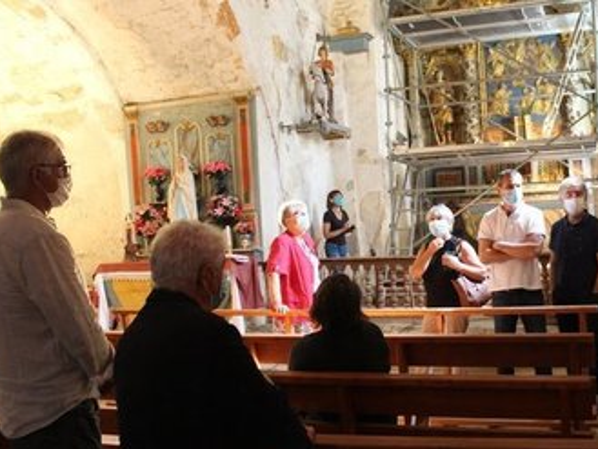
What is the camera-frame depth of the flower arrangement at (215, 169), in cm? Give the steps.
Edges: (203, 172), (231, 166)
Real size across the line of sight ≈ 36.2 cm
Apparent size = sqrt((231 - 203)^2 + (172 - 166)^2) = 29 px
Focal length ≈ 740 px
Depth = focal length * real size / apparent size = 740 * 36.2 / 29 = 923.7 cm
